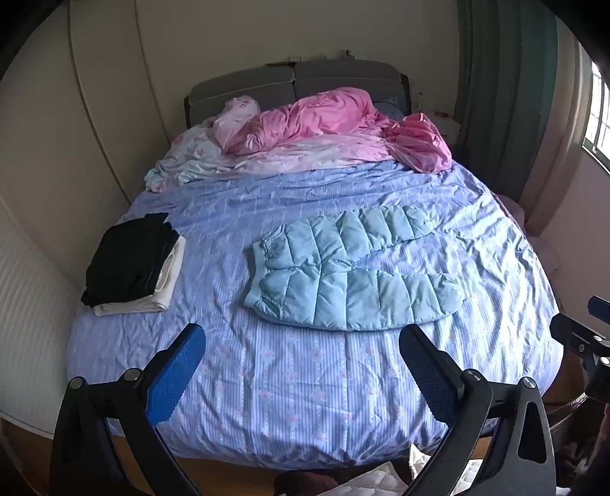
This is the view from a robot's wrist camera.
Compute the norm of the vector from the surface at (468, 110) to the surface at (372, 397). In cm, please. approx. 223.4 cm
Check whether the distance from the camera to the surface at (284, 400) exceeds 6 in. yes
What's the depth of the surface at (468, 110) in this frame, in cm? approx. 131.9 cm
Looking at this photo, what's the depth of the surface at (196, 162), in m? approx. 0.952 m
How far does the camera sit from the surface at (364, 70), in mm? approx. 1367 mm
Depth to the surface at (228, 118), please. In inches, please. approx. 39.6 in
